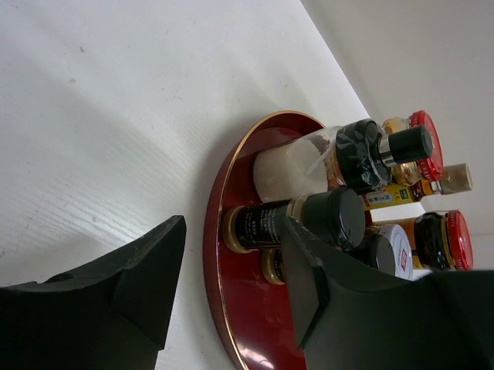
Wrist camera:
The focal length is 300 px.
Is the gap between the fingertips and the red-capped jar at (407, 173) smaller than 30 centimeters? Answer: Yes
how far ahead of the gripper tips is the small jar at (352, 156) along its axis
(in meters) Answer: 0.076
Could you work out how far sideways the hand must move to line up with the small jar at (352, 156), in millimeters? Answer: 86 to the right
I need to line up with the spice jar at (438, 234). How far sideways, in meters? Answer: 0.204 to the right
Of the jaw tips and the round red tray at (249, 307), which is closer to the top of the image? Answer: The jaw tips
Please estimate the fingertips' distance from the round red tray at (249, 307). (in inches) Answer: 5.4
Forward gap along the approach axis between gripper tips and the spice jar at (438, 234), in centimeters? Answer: 7.4
